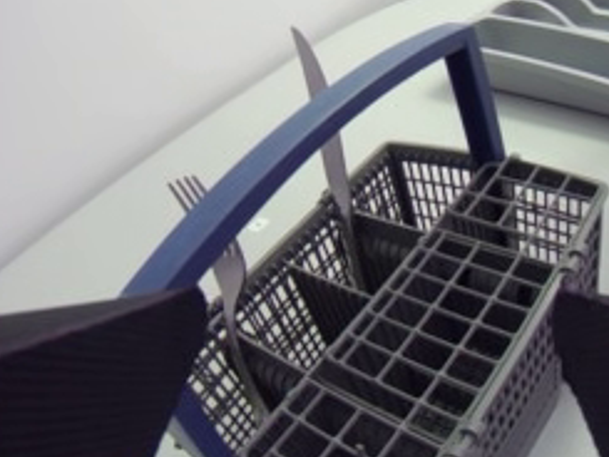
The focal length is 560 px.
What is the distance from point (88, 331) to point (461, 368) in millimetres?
182

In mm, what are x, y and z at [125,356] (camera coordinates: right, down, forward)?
(-26, 19, 78)

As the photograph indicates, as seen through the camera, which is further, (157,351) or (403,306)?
(403,306)

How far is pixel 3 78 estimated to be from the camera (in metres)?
0.583

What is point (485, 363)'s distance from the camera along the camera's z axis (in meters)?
0.211

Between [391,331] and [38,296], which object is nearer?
[391,331]

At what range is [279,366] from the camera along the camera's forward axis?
0.264m

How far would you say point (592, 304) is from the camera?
0.286ft

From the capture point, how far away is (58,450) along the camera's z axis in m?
0.062

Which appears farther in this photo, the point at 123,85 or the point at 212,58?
the point at 212,58

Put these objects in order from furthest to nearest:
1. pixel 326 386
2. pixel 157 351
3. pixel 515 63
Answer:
pixel 515 63, pixel 326 386, pixel 157 351

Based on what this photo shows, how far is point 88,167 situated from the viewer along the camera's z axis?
69.3cm

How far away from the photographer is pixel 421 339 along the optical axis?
9.19 inches

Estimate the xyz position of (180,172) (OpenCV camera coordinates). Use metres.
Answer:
(-0.151, -0.065, 0.667)

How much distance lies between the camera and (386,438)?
208 mm

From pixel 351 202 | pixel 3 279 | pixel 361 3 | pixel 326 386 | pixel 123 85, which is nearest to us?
pixel 326 386

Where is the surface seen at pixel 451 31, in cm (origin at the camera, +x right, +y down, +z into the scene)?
(6.6, -9.0, 24.0)

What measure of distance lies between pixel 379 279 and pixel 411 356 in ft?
0.324

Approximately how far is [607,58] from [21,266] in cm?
70.5

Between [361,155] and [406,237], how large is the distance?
28.2 centimetres

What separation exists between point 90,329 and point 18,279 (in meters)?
0.614

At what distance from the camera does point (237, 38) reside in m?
0.783

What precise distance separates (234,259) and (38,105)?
0.479m
